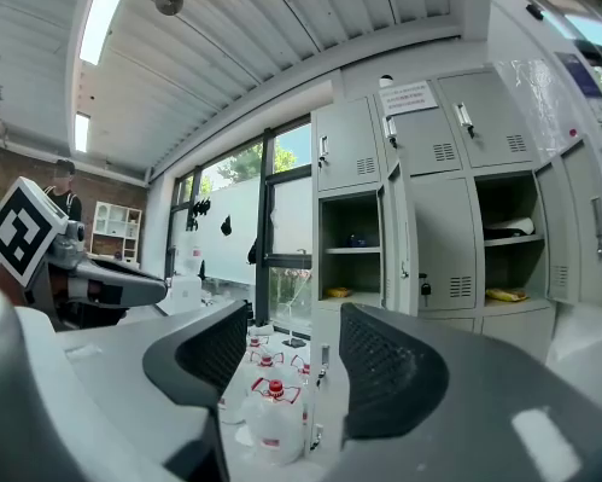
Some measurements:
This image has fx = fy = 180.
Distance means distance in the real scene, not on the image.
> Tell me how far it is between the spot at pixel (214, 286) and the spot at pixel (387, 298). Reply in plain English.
I'd say 2.3 m.
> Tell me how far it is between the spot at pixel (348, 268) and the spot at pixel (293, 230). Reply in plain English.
I'd say 0.8 m.
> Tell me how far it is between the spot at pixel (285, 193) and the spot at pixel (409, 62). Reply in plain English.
I'd say 1.6 m.
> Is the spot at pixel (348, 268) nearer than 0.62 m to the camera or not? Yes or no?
No
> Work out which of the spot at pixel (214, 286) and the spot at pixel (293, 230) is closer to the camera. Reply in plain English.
That's the spot at pixel (293, 230).
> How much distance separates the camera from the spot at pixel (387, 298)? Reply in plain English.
Roughly 0.6 m.
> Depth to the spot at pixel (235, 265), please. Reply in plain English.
It's about 2.1 m away.
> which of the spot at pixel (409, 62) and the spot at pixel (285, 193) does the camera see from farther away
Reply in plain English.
The spot at pixel (285, 193) is further away.
